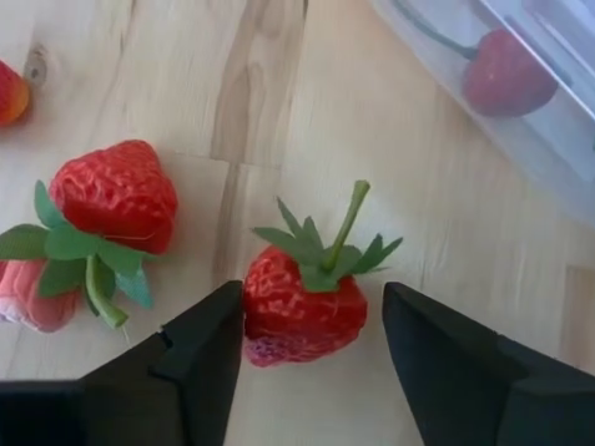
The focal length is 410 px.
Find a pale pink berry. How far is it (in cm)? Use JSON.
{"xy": [13, 293], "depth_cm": 9.9}
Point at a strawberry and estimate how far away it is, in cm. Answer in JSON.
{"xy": [304, 299], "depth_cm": 9.6}
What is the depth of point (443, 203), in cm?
12.3
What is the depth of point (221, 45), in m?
0.130
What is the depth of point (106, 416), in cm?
3.7
